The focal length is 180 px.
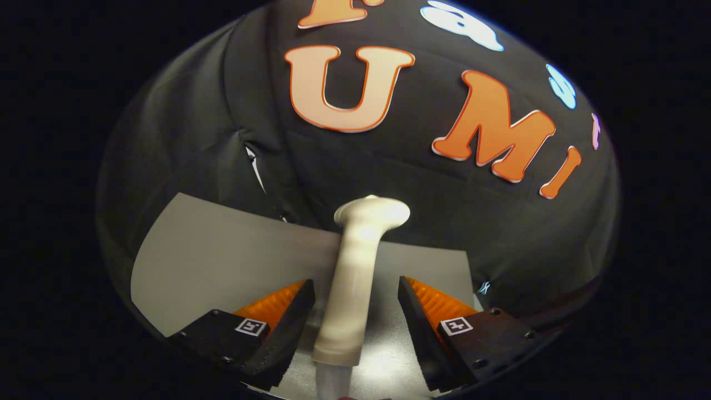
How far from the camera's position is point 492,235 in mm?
629

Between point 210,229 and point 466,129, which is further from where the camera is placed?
point 466,129

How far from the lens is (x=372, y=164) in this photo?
1.873ft

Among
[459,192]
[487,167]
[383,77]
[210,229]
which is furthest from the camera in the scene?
[459,192]

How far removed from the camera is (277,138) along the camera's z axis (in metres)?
0.551

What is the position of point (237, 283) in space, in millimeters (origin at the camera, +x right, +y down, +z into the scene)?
(-118, 84, 132)

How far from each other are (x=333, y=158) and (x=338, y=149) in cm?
4.3

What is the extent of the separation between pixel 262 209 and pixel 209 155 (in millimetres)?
450

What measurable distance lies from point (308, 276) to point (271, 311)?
0.232ft

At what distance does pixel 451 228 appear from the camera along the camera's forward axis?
683 millimetres

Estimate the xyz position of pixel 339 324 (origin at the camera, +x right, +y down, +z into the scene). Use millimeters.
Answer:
(-15, 100, 109)

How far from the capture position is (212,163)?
1.479 feet

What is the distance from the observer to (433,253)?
0.205m

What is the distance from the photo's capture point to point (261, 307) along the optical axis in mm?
89

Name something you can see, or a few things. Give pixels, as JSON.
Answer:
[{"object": "garment steamer", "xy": [356, 278]}]

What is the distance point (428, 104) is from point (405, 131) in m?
0.112

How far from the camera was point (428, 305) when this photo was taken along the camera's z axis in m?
0.100

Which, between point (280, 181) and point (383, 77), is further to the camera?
point (280, 181)
